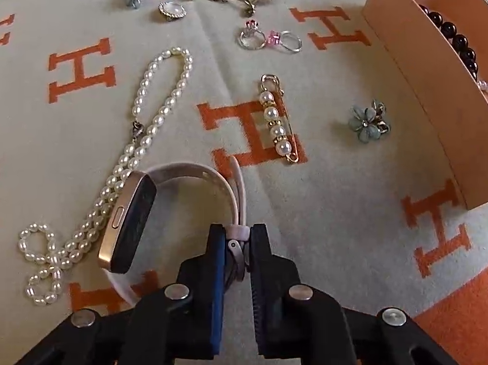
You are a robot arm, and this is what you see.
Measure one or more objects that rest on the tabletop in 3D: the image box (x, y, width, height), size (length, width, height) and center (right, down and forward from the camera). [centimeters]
blue flower earring: [348, 100, 42, 43], [2.1, 1.8, 1.6], [6.8, -3.3, 15.2] cm

